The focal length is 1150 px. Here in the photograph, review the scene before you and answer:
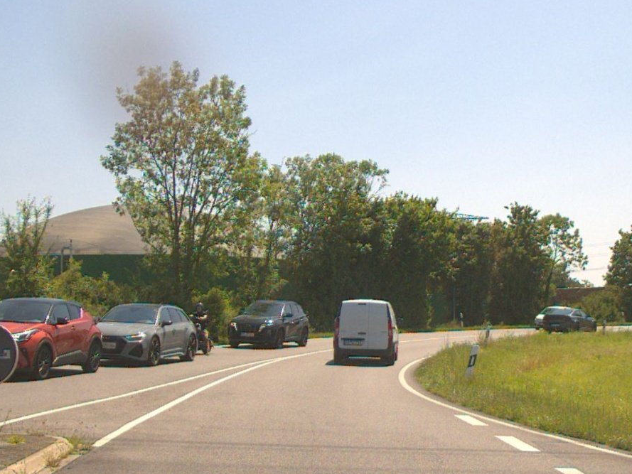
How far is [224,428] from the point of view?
14.7 metres

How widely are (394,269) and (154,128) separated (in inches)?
1003

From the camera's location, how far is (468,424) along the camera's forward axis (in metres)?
16.2

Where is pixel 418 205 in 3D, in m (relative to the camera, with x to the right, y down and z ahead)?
(5.78, -1.66, 64.80)

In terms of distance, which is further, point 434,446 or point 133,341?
point 133,341

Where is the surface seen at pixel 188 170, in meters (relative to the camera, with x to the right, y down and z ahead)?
(-4.99, -2.44, 45.14)

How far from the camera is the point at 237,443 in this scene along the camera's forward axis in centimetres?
1307

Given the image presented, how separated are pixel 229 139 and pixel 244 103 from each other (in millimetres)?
4946

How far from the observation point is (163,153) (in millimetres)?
44224

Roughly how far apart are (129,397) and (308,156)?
40419mm

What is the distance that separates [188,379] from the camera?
2398cm

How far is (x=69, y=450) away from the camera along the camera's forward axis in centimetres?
1166

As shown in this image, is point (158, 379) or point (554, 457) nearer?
point (554, 457)

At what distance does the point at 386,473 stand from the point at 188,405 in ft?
23.9

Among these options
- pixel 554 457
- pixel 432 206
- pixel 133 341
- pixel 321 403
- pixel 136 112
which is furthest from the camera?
pixel 432 206

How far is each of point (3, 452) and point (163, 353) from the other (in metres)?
17.8

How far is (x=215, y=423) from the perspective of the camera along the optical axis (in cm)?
1511

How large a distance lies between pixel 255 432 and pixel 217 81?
33.9 meters

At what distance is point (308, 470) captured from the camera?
36.5ft

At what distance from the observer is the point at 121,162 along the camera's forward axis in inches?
1743

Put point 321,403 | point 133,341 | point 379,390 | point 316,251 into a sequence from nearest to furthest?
point 321,403 → point 379,390 → point 133,341 → point 316,251

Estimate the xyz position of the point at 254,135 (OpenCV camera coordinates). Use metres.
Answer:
(-2.52, -3.96, 47.34)

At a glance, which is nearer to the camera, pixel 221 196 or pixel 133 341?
pixel 133 341
